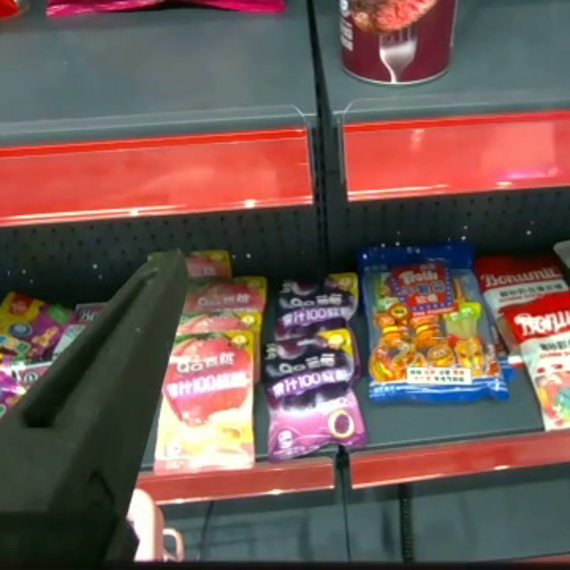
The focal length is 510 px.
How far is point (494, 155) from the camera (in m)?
0.26
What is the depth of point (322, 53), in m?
0.31
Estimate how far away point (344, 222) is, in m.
0.69
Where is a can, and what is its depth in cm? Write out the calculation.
Position in the image: (396, 32)
Edge pixels: (341, 42), (452, 42)
Apparent span = 452 - 341 = 111 px
Real span ~ 6.1 cm
Depth = focal length * real span / apparent span = 510 * 6.1 / 111 = 28.0 cm
